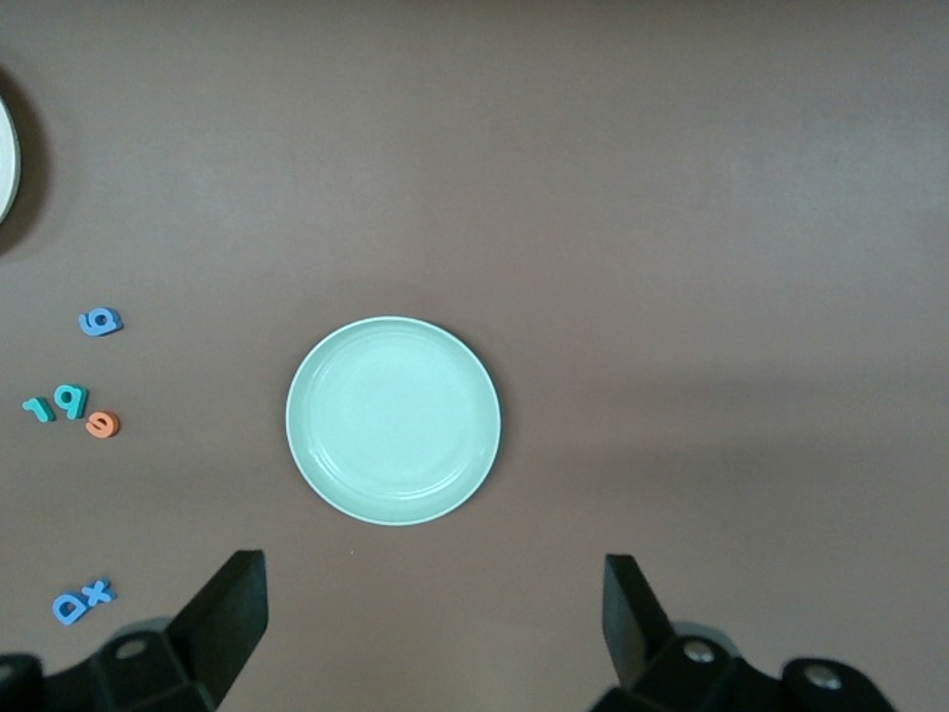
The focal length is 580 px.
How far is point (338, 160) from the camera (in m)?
0.517
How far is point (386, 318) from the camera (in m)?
0.515
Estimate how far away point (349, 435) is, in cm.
55.2
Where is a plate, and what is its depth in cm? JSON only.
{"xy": [393, 411], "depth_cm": 54.8}
